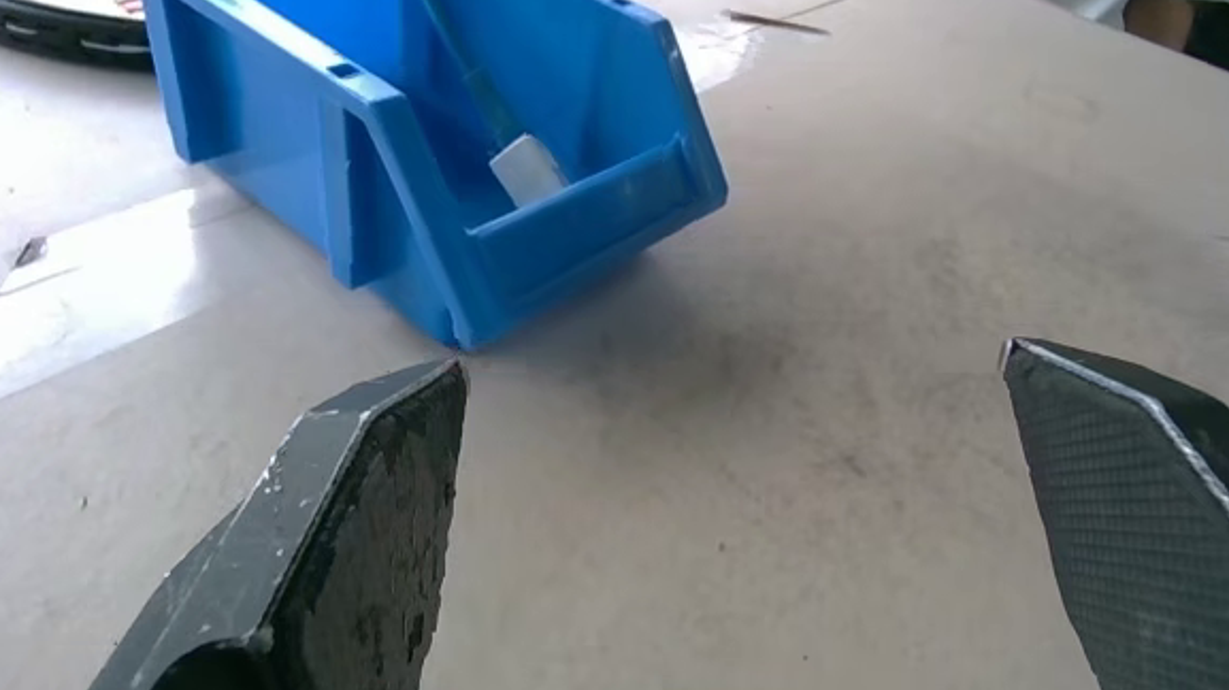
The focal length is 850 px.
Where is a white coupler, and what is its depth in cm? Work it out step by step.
Pixel: (525, 169)
Edge pixels: (503, 187), (550, 158)
Span in the image = sqrt((550 - 503)**2 + (187 - 158)**2) = 55 px
Physical span ~ 1.8 cm
Depth = focal length * physical span / span in the image = 850 * 1.8 / 55 = 27.8 cm
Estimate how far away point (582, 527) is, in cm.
19.5
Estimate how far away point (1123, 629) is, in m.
0.077
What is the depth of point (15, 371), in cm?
19.8
